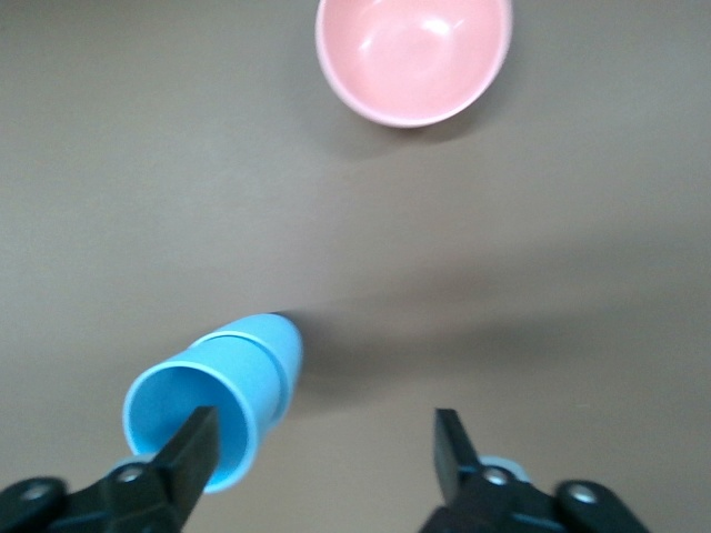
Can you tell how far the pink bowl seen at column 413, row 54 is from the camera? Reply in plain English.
34.6cm.
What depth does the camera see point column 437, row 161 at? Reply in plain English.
36.6cm, roughly.
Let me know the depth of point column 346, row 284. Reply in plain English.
Its depth is about 38.5cm.
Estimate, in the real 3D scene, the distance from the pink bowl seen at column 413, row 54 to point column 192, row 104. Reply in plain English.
Just about 19.3cm.
